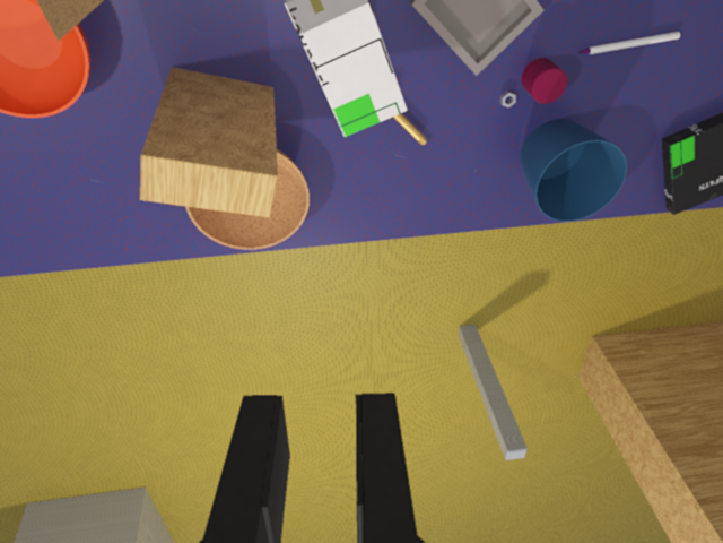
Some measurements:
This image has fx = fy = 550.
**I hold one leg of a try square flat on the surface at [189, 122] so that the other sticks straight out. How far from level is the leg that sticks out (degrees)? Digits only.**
0

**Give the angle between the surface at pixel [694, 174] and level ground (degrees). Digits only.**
0

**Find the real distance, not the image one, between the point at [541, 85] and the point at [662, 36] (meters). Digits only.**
0.156

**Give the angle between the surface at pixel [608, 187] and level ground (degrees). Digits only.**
83

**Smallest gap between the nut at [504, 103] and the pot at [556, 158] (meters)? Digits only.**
0.052

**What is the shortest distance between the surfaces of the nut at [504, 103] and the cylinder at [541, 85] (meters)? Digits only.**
0.013

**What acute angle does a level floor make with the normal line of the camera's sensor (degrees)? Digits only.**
49

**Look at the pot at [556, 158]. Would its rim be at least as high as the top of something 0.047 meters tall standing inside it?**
yes

